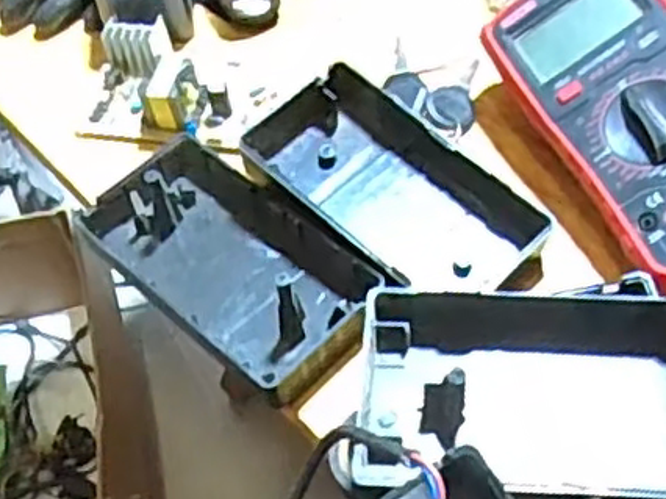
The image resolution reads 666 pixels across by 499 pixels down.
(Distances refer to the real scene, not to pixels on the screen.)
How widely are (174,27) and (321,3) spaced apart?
9.4cm

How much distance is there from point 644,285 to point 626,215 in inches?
1.39

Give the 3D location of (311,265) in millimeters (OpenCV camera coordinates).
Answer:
(-11, 8, 487)

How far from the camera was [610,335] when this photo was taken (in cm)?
41.4

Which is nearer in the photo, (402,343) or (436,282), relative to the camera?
(402,343)

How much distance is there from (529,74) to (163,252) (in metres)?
0.212

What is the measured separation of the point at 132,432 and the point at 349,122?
0.500 m

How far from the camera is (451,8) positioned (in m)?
0.589

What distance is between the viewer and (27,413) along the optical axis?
3.412ft

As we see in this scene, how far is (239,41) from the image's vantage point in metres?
0.599

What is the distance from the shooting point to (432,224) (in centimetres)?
49.5

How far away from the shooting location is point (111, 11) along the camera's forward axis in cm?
58.0

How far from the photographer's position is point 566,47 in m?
0.491

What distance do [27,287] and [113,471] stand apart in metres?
0.353

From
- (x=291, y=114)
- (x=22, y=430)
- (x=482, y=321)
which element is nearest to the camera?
(x=482, y=321)

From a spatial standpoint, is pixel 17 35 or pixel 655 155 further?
pixel 17 35

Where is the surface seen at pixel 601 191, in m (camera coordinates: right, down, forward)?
(0.129, -0.028, 0.458)

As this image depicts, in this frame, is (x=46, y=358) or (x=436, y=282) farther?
(x=46, y=358)

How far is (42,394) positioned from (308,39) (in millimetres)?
625

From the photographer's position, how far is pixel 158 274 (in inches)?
19.53

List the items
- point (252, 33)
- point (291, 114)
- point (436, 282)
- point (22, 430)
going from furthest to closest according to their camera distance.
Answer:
point (22, 430) > point (252, 33) > point (291, 114) > point (436, 282)

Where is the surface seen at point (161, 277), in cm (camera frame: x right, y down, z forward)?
(-8.7, 1.4, 49.4)

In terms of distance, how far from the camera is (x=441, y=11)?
59.0cm
